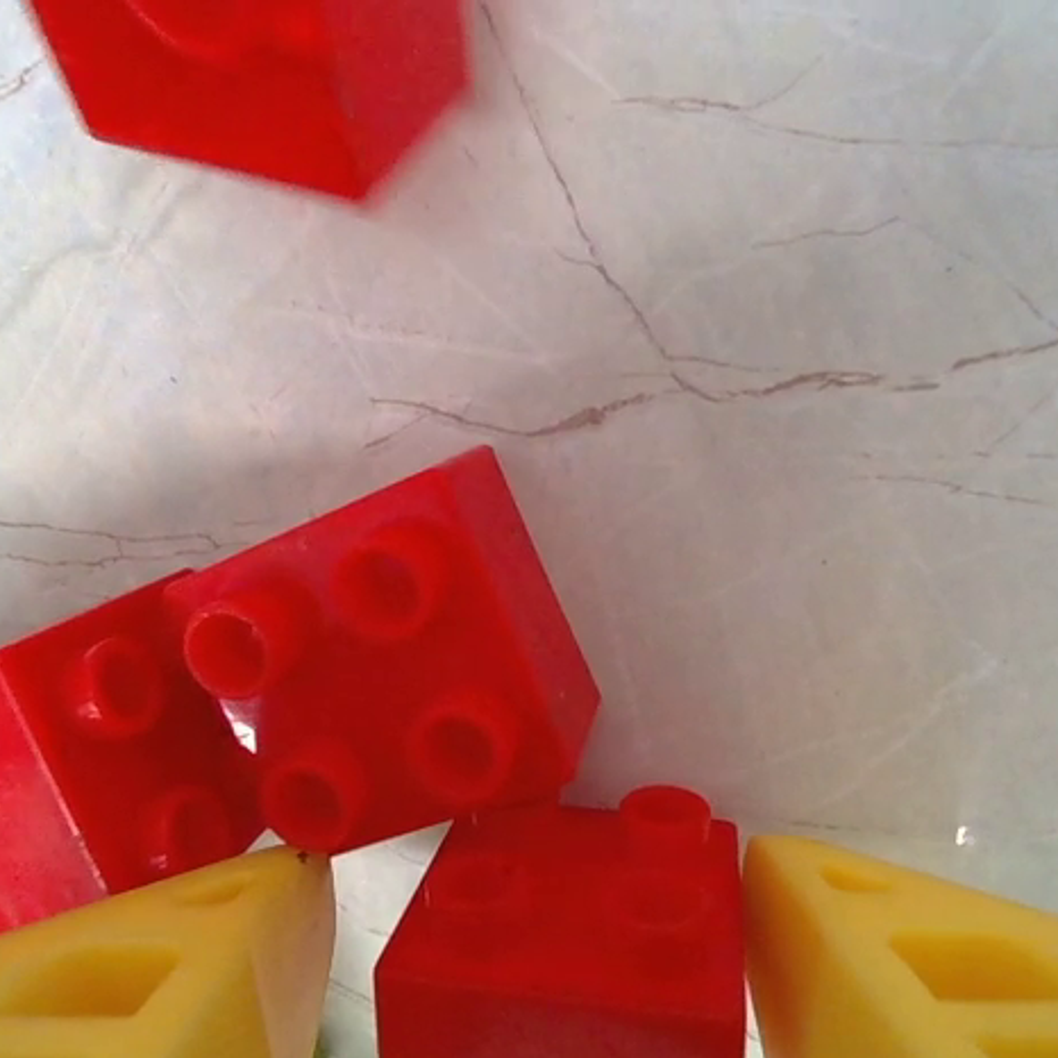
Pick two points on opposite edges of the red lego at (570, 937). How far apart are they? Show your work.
Actual span ≈ 3.2 cm
Edges: (391, 937), (741, 937)
Span in pixels = 741 − 391 = 350 px
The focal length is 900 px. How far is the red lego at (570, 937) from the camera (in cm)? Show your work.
Distance = focal length × actual span / span in pixels = 900 × 3.2 / 350 = 8.2 cm
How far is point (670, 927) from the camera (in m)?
0.078
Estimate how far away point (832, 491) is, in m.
0.090
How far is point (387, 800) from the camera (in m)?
0.086
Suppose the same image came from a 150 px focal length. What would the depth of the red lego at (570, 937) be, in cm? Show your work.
Distance = focal length × actual span / span in pixels = 150 × 3.2 / 350 = 1.4 cm
